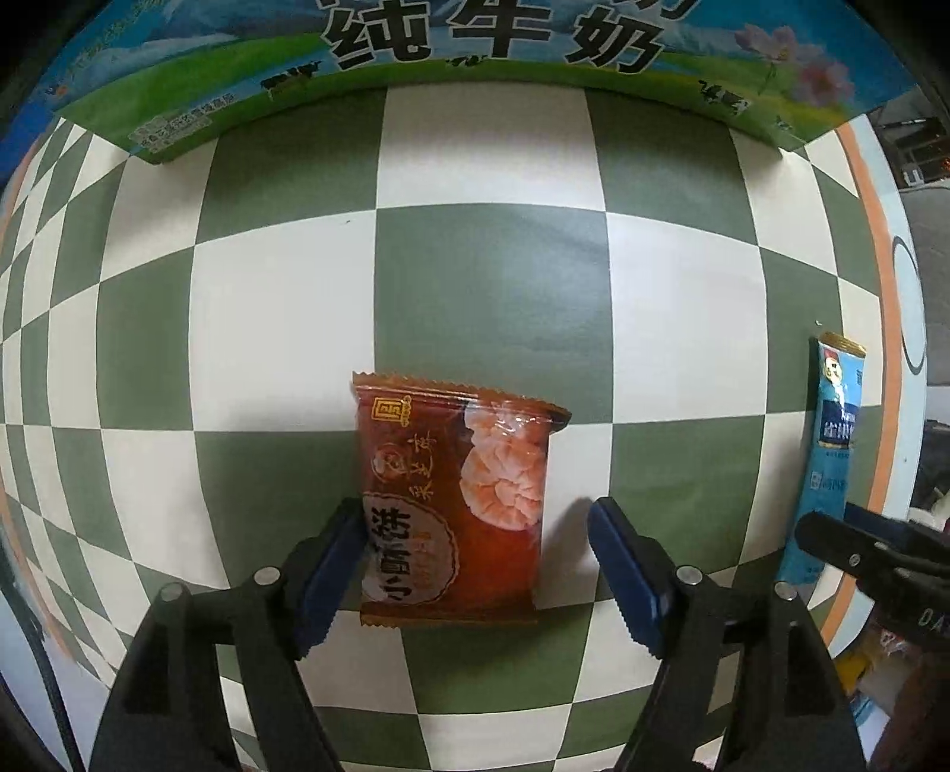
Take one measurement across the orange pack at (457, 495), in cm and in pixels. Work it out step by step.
Physical size ≈ 4.9 cm
Endpoints: (363, 499), (543, 493)
Apparent size = √((543 - 363)² + (499 - 493)²) = 180 px
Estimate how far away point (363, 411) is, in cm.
9.1
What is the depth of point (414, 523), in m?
0.093
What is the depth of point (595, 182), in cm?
9.3
